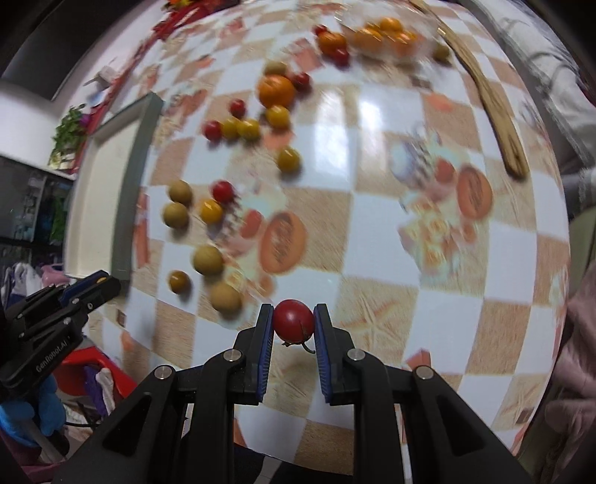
From where this photo was taken, how far away is the red cherry tomato at [294, 324]? In mm, please. No need to be exact. Number only.
105
